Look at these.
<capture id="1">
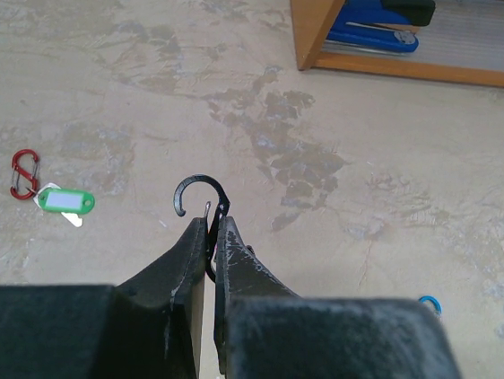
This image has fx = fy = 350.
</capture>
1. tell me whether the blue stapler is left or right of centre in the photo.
Right.
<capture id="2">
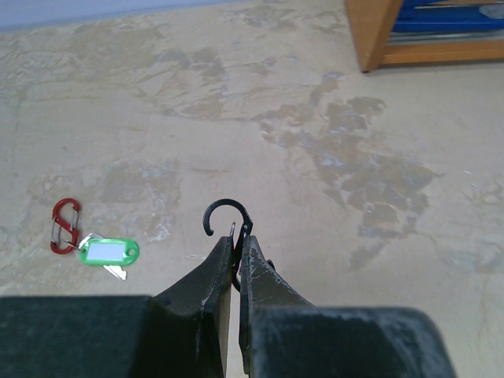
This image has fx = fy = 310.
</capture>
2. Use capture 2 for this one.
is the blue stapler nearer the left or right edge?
Right.
